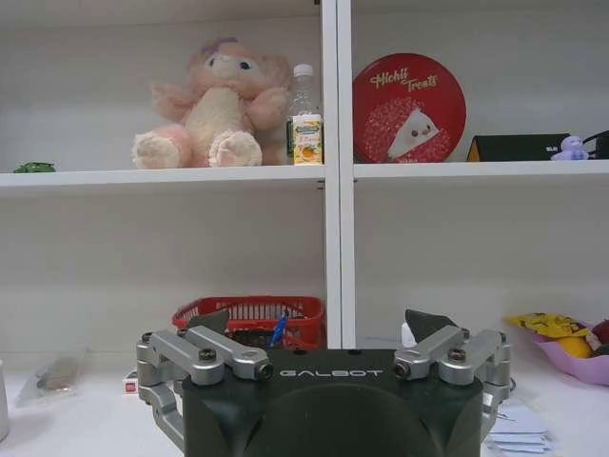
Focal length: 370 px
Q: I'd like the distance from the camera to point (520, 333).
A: Point (520, 333) sits about 74.1 centimetres away.
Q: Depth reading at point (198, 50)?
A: It's 69.6 centimetres away.
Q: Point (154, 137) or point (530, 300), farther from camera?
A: Point (530, 300) is further away.
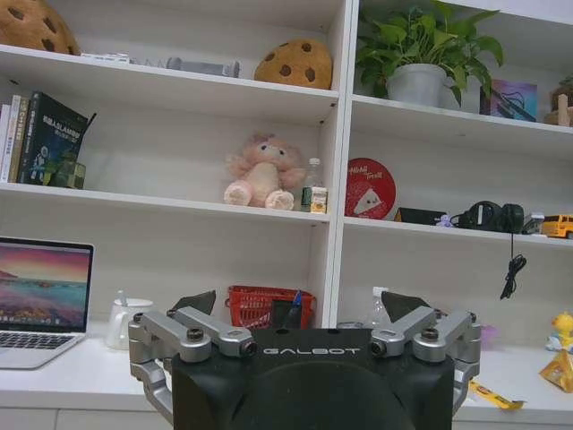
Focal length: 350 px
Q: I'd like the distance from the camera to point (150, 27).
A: Point (150, 27) sits about 115.6 centimetres away.
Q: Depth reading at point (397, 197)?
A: It's 122.6 centimetres away.
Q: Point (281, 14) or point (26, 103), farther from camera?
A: Point (281, 14) is further away.
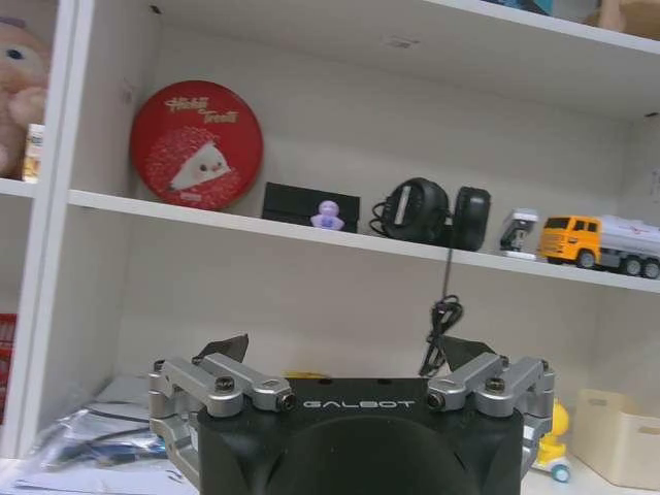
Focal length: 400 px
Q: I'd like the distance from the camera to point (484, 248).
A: Point (484, 248) sits about 81.3 centimetres away.
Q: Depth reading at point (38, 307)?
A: It's 50.0 centimetres away.
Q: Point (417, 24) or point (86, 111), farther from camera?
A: Point (417, 24) is further away.
